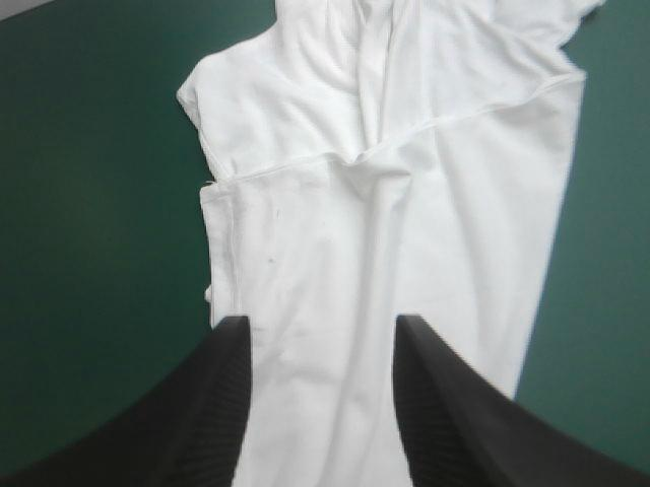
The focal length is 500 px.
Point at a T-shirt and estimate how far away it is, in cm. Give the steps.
Position in the image: (387, 139)
Edges: (209, 243), (551, 243)
Size in the image = 551 - 209 = 342 px
Real size ≈ 24.6 cm
Depth = focal length · real size / size in the image = 500 · 24.6 / 342 = 36.0 cm
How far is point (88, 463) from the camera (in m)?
0.063
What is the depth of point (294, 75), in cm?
40.6
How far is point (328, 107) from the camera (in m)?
0.395
